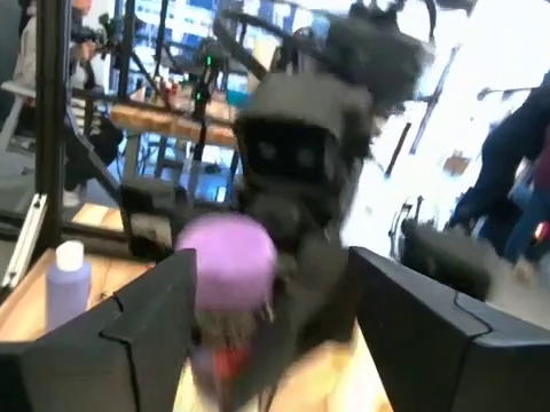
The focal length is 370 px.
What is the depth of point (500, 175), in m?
3.239
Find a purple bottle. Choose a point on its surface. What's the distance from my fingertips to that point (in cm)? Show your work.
Where the fingertips would meet: pixel (281, 266), depth ≈ 10.9 cm
Purple bottle: pixel (70, 270), depth ≈ 42.2 cm
Ahead = object depth - fingertip depth = 42.2 - 10.9 = 31.3 cm
Right of the fingertips ≈ -21.0 cm
Down from the fingertips ≈ 5.8 cm
Distance = √(ahead² + right² + down²) = √(31.3² + (-21.0)² + 5.8²) = 38.1 cm
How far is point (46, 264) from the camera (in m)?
0.631
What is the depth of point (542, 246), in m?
2.999
